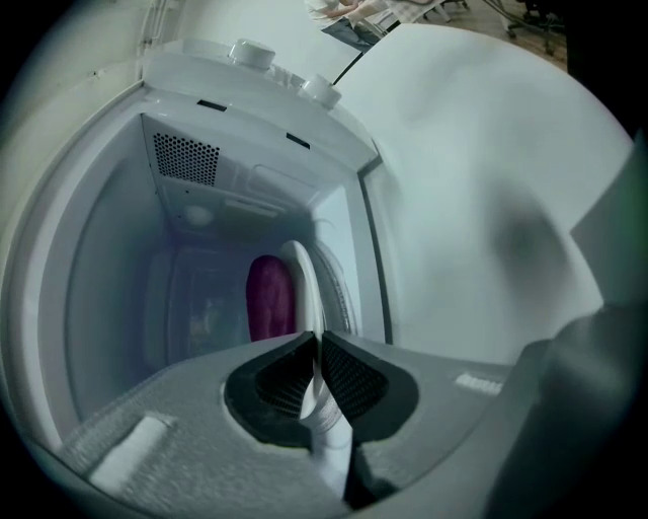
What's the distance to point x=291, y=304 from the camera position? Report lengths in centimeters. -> 13.2 cm
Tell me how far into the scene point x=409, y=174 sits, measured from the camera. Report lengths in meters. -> 0.137 m
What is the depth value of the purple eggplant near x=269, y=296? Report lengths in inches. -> 4.8 in
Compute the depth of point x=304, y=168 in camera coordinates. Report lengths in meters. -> 0.120 m
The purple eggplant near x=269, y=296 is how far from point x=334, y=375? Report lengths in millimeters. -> 78 mm
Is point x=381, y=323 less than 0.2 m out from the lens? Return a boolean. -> True
